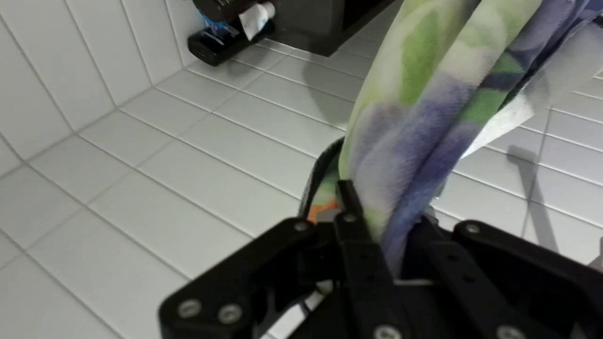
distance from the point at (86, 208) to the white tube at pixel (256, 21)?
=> Best guess: 41.9 centimeters.
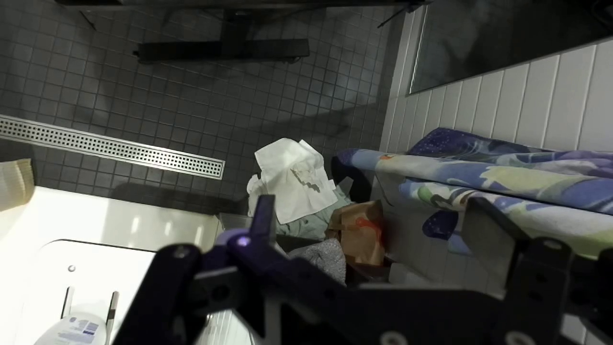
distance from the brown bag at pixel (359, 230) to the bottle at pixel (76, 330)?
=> Best guess: 78.6 centimeters.
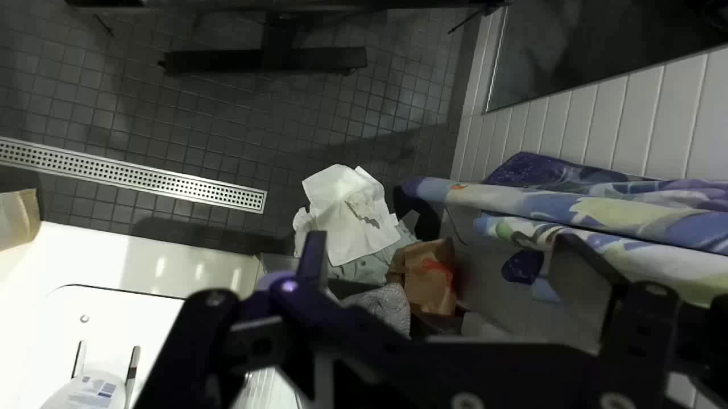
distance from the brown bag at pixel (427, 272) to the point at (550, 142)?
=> Best guess: 46.2 centimeters.
